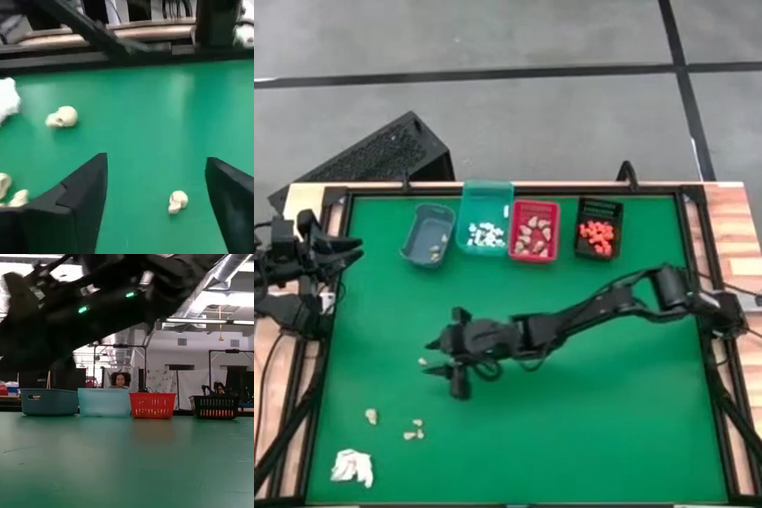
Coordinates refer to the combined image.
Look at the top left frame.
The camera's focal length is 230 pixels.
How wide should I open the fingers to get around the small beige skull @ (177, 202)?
Roughly 1.5 cm.
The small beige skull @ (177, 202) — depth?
18.3 cm or so.
